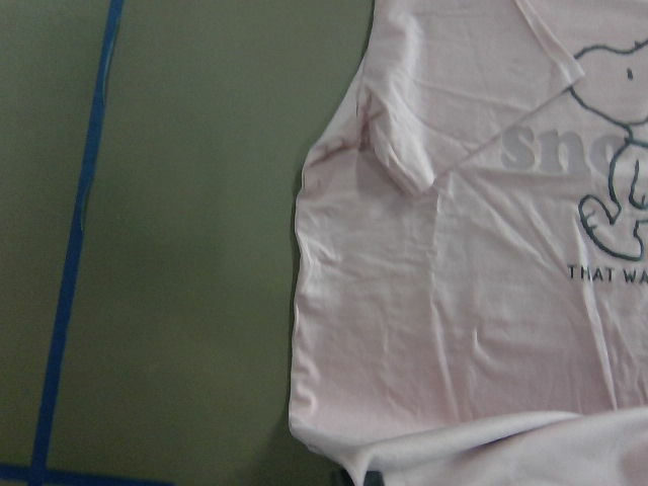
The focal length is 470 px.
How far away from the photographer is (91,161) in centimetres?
34.0

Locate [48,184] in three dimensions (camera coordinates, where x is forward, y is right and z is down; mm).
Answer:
(336, -198, -44)

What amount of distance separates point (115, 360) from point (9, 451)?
0.299ft

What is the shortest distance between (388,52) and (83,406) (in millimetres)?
335

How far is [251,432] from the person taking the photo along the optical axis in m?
0.32

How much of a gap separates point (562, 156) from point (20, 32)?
414 millimetres

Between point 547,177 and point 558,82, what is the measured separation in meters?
0.07

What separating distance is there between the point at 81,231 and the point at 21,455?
156 mm

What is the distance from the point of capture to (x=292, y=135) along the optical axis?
1.139 feet

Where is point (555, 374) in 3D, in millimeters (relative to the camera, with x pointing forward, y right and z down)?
(334, 164, 91)

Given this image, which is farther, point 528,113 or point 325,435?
point 528,113

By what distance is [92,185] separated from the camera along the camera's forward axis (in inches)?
13.30

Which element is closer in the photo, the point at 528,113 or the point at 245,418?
the point at 245,418

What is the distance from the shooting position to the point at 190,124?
1.133 ft

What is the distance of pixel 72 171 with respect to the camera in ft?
1.11

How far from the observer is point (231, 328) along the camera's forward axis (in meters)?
0.33

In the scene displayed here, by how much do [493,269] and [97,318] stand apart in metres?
0.28

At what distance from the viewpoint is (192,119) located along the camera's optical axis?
346mm

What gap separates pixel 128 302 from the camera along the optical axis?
0.33 meters

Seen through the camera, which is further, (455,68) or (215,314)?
(455,68)

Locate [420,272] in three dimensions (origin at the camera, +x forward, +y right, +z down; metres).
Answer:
(0.339, 0.069, 0.019)
